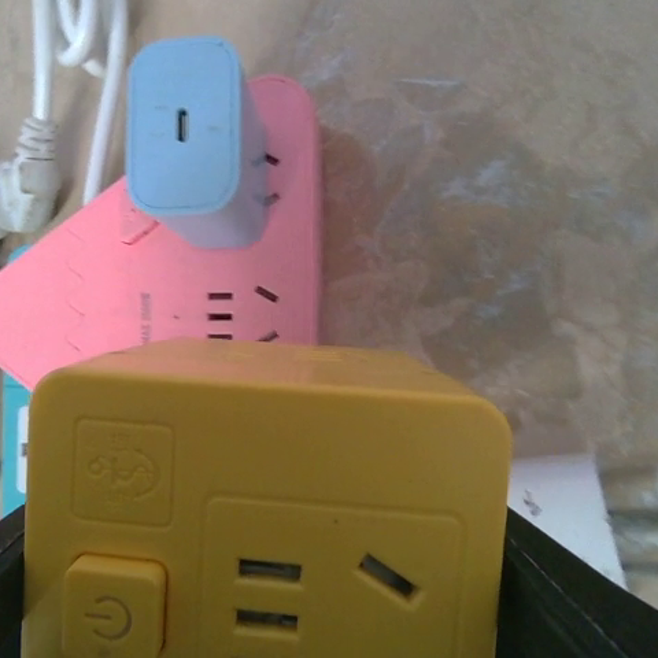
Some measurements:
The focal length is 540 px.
Applying a synthetic depth-of-field filter focused right near the lens, which would lose less detail, the square button at pixel (x=122, y=485) or the light blue power strip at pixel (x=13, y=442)?

The square button

Which of the yellow cube adapter or the square button at pixel (x=122, y=485) could be slid left, as the camera sees it, without getting any closer to the other?

The square button

From the camera's view, which side of the light blue power strip should I push, right or left, to slide it away from the square button at pixel (x=122, y=485)?

Right

Does the light blue power strip fall short of being as far from the camera as the square button at pixel (x=122, y=485)?

No

Suppose the robot is aiming for the light blue power strip but is positioned above the yellow cube adapter by mistake. To fix this, should it move left or right?

Left

